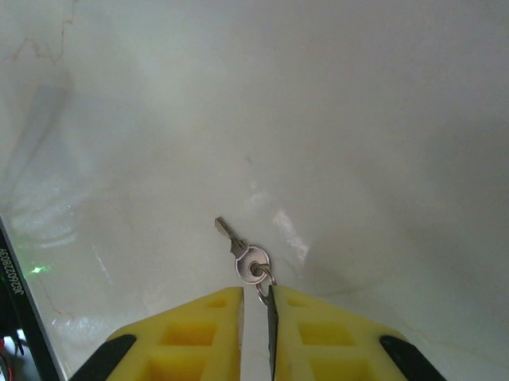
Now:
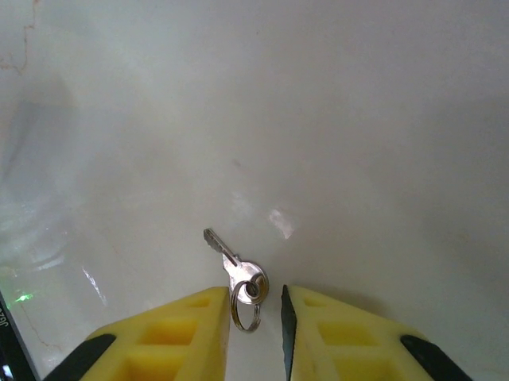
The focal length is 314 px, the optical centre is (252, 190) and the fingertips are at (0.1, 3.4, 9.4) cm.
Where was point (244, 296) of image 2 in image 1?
[248, 276]
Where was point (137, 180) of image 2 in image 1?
[155, 169]
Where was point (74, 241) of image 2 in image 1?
[90, 221]
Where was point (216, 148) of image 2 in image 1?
[230, 144]
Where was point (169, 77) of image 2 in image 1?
[189, 78]
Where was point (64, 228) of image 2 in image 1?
[82, 208]
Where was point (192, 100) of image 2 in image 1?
[209, 100]
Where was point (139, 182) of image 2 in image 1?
[157, 171]
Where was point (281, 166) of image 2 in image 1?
[288, 166]
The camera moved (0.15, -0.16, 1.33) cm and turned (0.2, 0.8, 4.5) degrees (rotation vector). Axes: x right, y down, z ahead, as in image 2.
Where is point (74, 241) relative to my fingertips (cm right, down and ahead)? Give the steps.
Same point in image 1: (90, 221)
Lens distortion: small, but the point shifts too little to triangulate reliably
Depth ≈ 16.3 cm
Right of the camera ≈ -9.4 cm
Down from the camera ≈ 2.7 cm
Offset = (right, down, depth) − fingertips = (-9.4, 2.7, 16.3) − (0.1, 3.4, 9.4) = (-9.5, -0.7, 6.9) cm
Between the fingers? no
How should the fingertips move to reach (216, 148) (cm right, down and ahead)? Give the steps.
Same point in image 1: (230, 144)
Lens distortion: small
Corrected for the turn = (230, 144) rotated by (-0.2, -0.8, -4.5) degrees = (222, 147)
Disparity in x = 222 − 216 = 6 px, too small to triangulate
Depth ≈ 10.5 cm
Right of the camera = (x − centre x) × depth / focal length = (216 − 252) × 10.5 / 314 = -1.2 cm
Down from the camera = (y − centre y) × depth / focal length = (148 − 190) × 10.5 / 314 = -1.4 cm
Offset = (right, down, depth) − fingertips = (-1.2, -1.4, 10.5) − (0.1, 3.4, 9.4) = (-1.3, -4.8, 1.1) cm
Between the fingers? no
